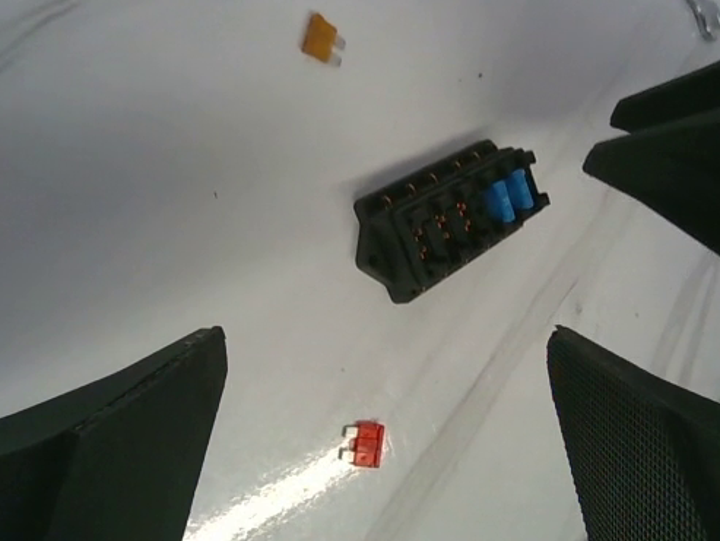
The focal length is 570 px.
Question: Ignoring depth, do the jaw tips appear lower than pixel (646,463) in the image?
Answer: no

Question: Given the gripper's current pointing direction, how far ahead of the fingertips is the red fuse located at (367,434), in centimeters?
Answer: 2.3 centimeters

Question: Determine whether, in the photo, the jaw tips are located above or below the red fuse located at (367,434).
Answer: above

